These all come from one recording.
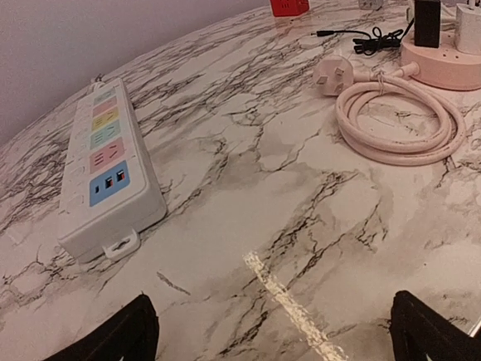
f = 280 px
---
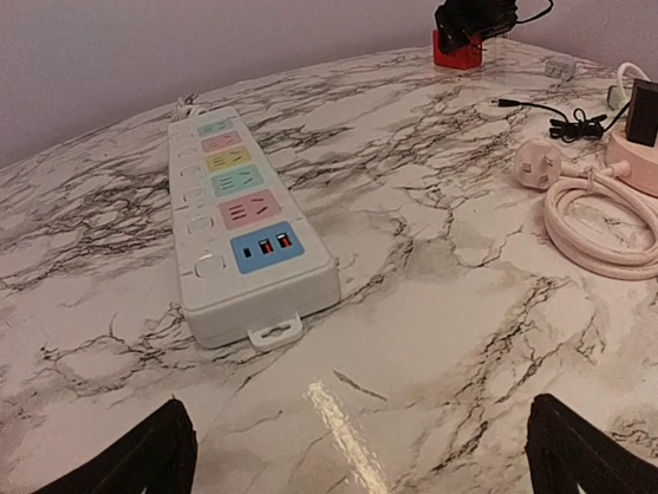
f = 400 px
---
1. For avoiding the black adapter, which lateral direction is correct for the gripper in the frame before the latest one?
Left.
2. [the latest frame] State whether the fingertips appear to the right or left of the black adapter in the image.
Left.
